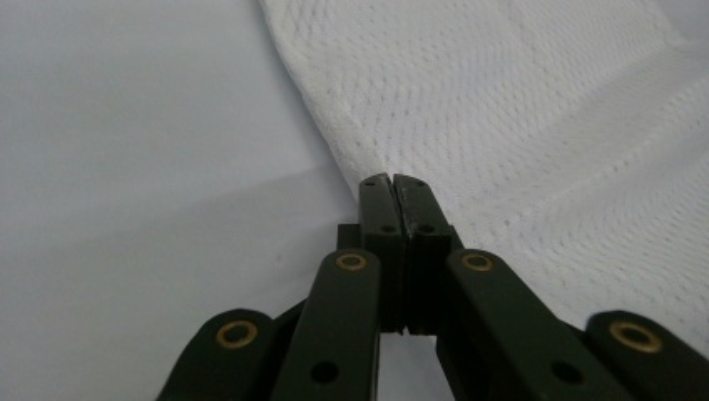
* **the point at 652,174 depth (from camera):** 19.5 cm.
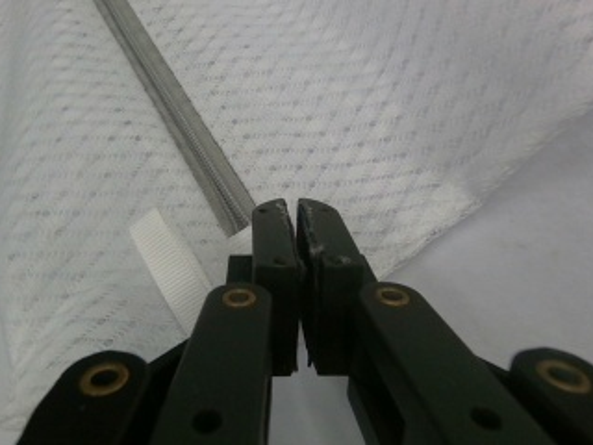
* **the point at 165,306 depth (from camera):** 9.8 cm.
